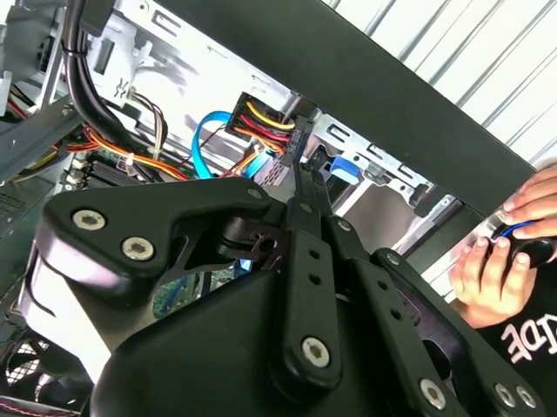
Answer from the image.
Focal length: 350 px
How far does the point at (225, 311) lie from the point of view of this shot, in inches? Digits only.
3
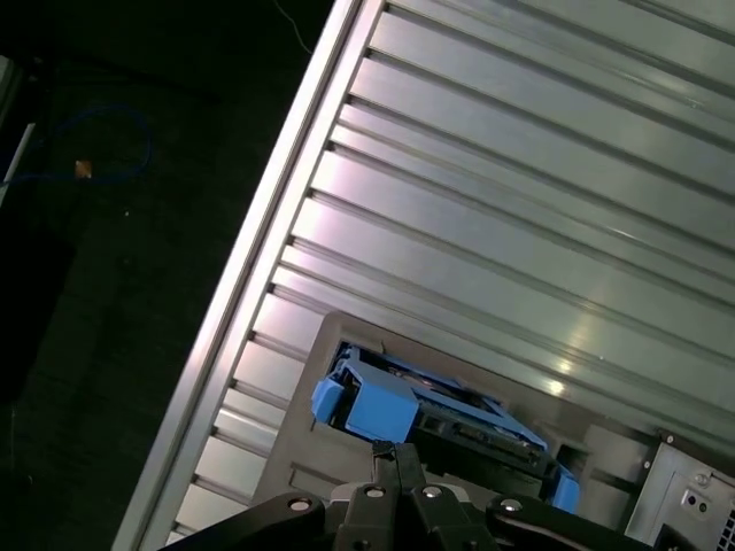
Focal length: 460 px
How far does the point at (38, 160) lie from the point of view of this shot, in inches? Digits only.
45
